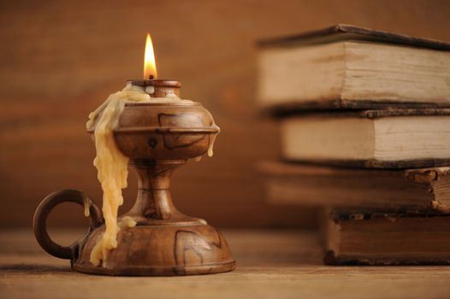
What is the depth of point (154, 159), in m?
0.724
